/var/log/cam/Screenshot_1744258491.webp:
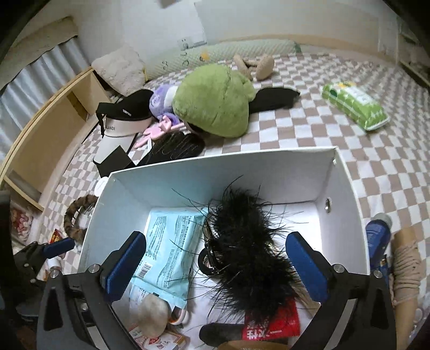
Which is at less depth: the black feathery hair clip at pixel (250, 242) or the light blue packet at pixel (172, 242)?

The black feathery hair clip, I think.

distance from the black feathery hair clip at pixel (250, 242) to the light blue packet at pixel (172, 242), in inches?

It's about 4.5 in.

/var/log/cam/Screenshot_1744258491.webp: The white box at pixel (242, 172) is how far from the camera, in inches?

About 7.6 in from the camera.

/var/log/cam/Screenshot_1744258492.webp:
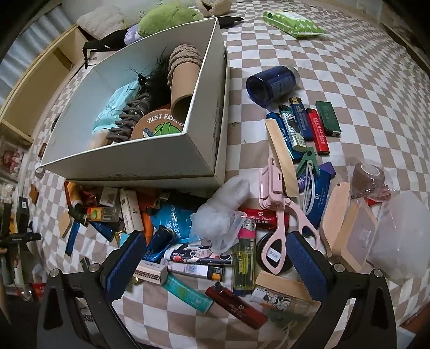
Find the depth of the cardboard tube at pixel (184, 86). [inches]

Roughly 6.0 in.

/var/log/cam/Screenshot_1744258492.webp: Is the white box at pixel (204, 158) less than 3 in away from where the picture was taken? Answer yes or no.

No

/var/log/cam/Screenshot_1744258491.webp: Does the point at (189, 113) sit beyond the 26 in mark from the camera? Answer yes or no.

No

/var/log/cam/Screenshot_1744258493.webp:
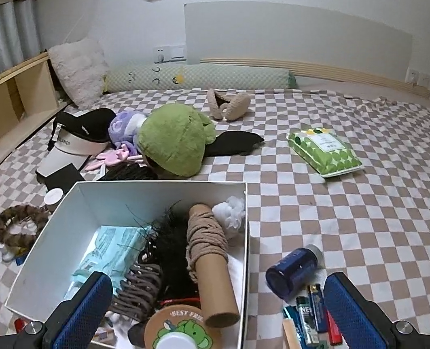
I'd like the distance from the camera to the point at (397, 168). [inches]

I'd estimate 22.8 in.

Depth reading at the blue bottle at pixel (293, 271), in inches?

12.9 in, roughly.

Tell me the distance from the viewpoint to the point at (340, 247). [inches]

Around 16.1 in.

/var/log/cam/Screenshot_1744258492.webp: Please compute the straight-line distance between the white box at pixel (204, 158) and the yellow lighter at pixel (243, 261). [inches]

Looks like 4.6 in.

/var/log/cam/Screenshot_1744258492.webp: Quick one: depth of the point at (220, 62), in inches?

About 7.2 in.

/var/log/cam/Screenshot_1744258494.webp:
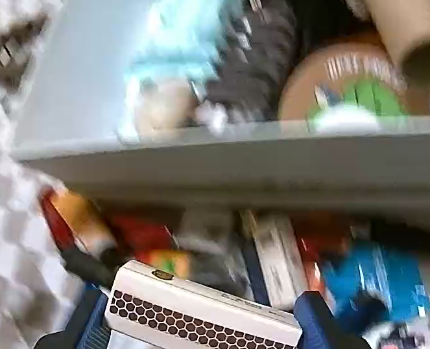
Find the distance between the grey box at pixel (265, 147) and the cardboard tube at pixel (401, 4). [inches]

That's roughly 4.7 in.

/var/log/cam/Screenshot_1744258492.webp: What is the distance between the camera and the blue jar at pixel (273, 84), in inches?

Estimated at 7.8 in.

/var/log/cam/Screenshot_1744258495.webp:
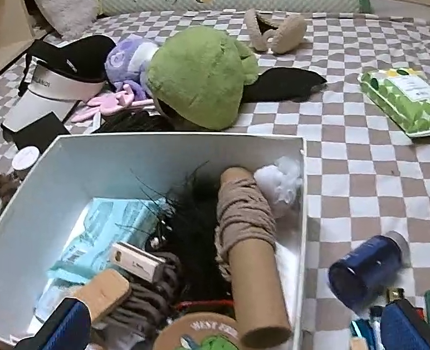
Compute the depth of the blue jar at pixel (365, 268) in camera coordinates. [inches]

Maybe 12.3 in.

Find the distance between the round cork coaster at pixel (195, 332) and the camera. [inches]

Looks like 10.8 in.

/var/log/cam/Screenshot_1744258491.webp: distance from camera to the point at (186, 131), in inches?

Looks like 16.5 in.

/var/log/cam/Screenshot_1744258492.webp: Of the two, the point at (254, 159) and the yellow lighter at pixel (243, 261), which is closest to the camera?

That's the yellow lighter at pixel (243, 261).

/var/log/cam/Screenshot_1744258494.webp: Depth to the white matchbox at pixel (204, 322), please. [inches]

Looks like 4.2 in.

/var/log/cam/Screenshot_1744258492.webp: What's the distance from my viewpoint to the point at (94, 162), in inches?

Its depth is about 5.7 in.

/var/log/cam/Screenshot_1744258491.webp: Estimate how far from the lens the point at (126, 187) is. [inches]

It's roughly 10.0 in from the lens.

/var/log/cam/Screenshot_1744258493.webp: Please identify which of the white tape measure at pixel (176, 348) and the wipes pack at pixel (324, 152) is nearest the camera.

The white tape measure is closest.

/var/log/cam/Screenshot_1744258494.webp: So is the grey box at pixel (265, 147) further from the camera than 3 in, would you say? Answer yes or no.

Yes

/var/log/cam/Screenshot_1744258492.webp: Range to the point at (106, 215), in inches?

Approximately 8.5 in.

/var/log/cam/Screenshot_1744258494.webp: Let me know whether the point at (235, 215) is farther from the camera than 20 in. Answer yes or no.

No

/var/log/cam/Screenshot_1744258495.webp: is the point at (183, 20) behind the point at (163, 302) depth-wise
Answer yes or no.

Yes

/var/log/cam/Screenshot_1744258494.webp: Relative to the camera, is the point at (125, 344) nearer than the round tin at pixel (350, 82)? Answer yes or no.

No

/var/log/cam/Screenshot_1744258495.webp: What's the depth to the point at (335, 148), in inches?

20.3 in from the camera.

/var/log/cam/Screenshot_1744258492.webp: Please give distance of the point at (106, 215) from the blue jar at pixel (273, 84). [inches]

I get 12.5 in.

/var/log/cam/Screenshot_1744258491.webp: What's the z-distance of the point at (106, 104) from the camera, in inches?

I'd estimate 14.6 in.

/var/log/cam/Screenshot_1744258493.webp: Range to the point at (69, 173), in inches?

It's 22.6 in away.

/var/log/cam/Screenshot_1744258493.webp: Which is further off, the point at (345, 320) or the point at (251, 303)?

That's the point at (251, 303).

